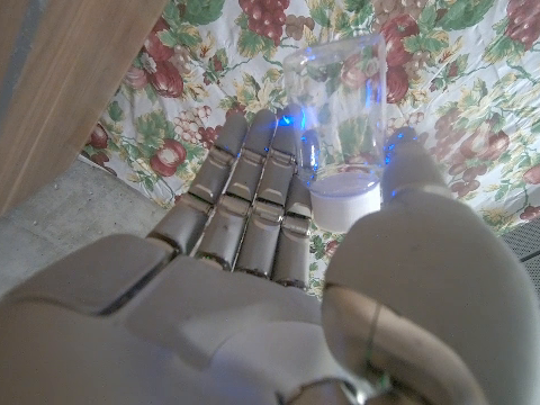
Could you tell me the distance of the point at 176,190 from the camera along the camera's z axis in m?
0.623

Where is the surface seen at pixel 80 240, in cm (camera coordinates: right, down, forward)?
(-38.1, 7.1, 53.5)

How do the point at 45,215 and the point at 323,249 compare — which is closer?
the point at 45,215

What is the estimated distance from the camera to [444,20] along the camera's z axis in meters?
0.394

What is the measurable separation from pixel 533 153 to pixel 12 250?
39.16 inches

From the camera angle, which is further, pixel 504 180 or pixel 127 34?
pixel 504 180

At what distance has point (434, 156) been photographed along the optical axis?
1.685 feet

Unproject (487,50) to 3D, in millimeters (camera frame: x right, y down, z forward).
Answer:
(365, -236, 405)

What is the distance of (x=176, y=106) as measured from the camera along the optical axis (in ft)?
1.693

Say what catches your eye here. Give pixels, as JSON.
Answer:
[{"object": "medicine bottle", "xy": [338, 117]}]

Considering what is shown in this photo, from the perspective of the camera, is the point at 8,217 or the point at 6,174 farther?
the point at 8,217

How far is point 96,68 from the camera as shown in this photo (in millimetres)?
372

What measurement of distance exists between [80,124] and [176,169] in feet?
0.588

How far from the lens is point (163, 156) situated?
0.576m

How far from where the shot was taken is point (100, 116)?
1.779 feet

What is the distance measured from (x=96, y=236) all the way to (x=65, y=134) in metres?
0.210

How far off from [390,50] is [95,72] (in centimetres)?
46.0

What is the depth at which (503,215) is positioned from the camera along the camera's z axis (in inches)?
22.15
